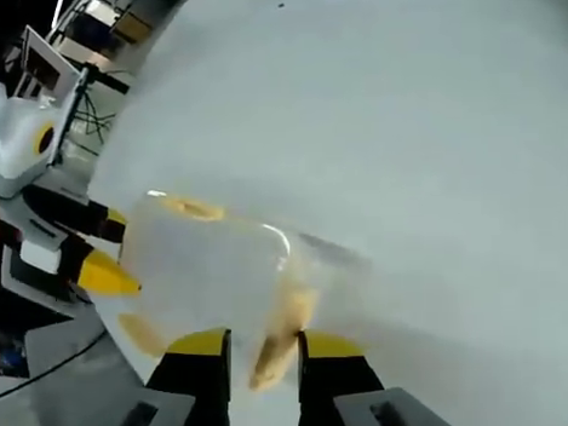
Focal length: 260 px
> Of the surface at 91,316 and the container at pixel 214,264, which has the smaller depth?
the container at pixel 214,264
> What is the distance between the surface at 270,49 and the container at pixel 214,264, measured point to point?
around 27.4 cm
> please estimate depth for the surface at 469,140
around 15.1 cm
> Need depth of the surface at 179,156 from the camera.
around 32.1 cm
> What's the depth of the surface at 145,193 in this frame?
around 34.9 cm
